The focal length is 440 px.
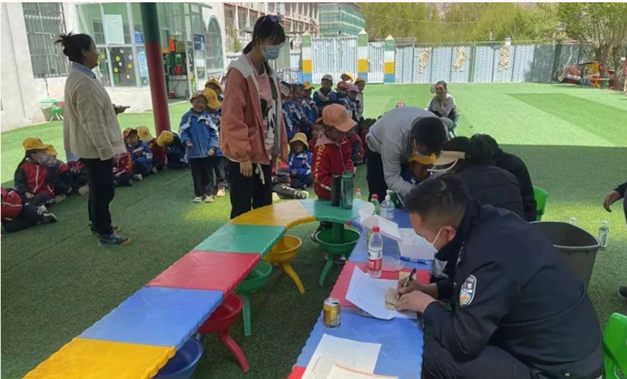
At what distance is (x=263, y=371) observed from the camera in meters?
2.53

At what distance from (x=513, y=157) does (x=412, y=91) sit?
59.0ft

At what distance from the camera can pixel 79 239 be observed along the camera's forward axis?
4492mm

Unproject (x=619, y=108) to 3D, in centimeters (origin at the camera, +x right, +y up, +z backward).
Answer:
(914, 242, -1326)

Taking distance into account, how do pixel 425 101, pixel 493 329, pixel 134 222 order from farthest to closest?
pixel 425 101
pixel 134 222
pixel 493 329

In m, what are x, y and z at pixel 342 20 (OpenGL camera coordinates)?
(3.13, 18.52, -48.69)

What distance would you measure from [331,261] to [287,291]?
41 cm

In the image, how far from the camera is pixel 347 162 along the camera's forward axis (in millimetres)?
3822

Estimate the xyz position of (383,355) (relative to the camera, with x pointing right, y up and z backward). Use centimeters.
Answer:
(25, -60, -161)

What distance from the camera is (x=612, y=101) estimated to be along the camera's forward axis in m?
15.3

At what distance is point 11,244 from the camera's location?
4.44 metres

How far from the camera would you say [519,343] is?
63.3 inches

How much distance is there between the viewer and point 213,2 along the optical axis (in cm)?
2262

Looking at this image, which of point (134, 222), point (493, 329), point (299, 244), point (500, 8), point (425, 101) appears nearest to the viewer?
point (493, 329)

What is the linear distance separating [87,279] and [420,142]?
2.88 metres

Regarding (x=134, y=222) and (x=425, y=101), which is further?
(x=425, y=101)

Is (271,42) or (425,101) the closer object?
(271,42)

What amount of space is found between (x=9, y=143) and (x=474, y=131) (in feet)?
33.8

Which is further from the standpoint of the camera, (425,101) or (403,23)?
(403,23)

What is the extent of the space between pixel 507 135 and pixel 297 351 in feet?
27.1

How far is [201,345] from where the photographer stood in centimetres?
244

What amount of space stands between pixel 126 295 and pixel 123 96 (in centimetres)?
1395

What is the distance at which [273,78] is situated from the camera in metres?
3.27
